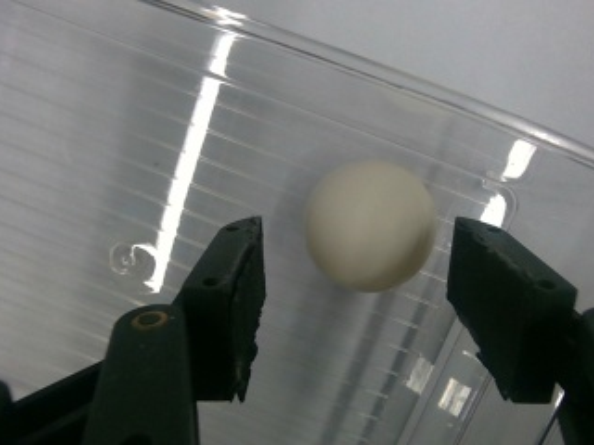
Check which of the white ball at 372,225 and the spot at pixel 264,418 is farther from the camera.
the spot at pixel 264,418
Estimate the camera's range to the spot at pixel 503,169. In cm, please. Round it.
around 14 centimeters
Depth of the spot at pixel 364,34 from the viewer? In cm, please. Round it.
around 14 centimeters
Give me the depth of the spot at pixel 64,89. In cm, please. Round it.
around 16 centimeters
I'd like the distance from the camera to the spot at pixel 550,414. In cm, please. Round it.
around 16 centimeters
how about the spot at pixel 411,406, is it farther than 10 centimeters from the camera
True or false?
true
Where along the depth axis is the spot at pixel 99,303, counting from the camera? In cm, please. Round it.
around 17 centimeters
